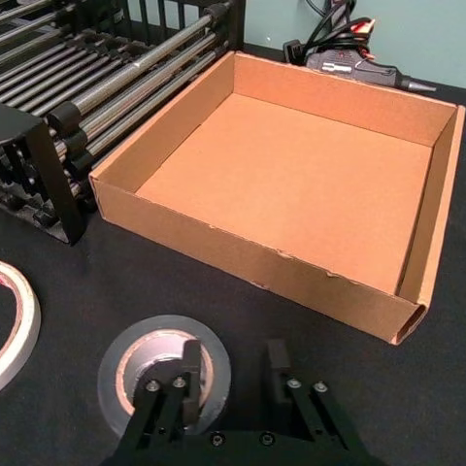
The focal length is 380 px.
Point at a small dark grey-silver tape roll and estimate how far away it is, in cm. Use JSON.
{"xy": [113, 380], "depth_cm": 18.1}
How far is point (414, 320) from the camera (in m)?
0.186
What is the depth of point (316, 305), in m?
0.214
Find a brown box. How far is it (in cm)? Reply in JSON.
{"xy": [270, 267], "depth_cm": 21.0}
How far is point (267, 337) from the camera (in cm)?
20.9
